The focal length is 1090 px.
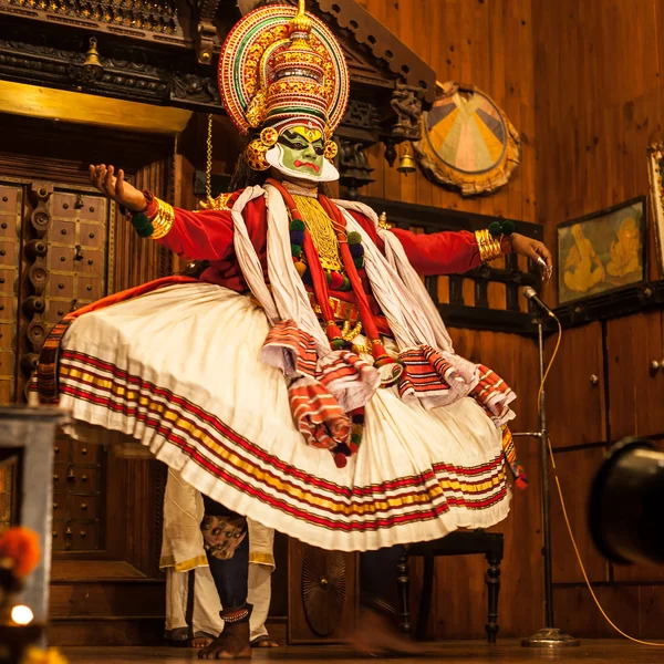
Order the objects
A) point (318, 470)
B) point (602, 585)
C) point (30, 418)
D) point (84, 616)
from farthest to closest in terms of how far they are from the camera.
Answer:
point (602, 585) → point (84, 616) → point (318, 470) → point (30, 418)

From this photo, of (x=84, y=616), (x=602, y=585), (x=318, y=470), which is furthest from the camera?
(x=602, y=585)

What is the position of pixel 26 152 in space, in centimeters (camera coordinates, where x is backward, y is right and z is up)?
(-448, -125, 74)

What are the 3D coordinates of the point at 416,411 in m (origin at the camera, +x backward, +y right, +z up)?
(-3.32, 0.26, -0.24)

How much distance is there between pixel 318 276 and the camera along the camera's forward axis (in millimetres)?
3488

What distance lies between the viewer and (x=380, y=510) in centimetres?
306

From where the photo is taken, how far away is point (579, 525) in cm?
572

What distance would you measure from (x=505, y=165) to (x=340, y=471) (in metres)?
3.46

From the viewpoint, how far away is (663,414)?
17.2 ft

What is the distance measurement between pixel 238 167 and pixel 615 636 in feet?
10.0

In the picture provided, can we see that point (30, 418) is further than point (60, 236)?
No

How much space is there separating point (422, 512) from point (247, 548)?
1.71 ft

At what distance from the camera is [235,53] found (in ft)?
12.7

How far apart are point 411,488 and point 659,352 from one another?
265 centimetres

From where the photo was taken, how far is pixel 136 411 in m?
3.08

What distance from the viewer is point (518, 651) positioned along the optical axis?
4.10 meters

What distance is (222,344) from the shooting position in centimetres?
317

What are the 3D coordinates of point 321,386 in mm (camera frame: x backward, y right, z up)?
(-3105, -30, -155)

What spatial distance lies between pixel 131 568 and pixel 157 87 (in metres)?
1.90

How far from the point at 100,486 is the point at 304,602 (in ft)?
3.16

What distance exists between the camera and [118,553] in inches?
171

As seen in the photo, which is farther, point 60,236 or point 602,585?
point 602,585

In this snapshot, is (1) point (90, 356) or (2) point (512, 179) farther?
(2) point (512, 179)
